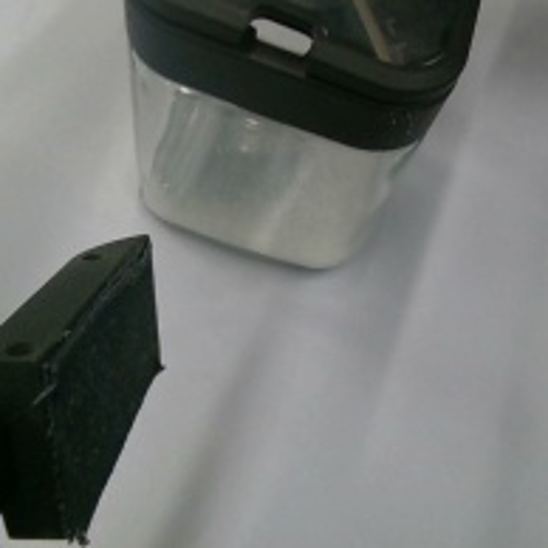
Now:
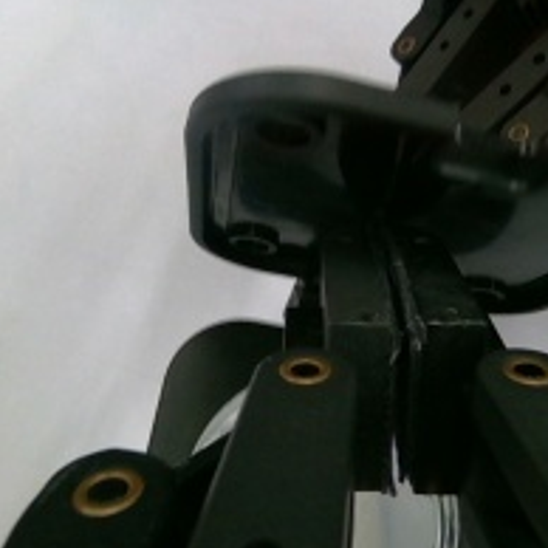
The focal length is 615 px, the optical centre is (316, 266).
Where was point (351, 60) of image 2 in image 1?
out of view
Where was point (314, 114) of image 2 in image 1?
moved
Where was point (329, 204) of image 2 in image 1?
out of view
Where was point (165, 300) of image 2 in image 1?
out of view
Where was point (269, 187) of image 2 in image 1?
out of view
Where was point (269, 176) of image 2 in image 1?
out of view
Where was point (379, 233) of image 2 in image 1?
out of view
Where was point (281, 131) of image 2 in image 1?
out of view
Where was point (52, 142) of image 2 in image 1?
out of view
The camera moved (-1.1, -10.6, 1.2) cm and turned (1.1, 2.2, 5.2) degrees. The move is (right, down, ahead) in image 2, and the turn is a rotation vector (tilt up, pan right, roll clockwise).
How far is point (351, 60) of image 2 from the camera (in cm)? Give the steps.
In image 1: out of view, so can't triangulate
Depth ≈ 29.6 cm
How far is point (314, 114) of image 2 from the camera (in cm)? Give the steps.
In image 1: it moved, so can't triangulate
Depth ≈ 7.9 cm
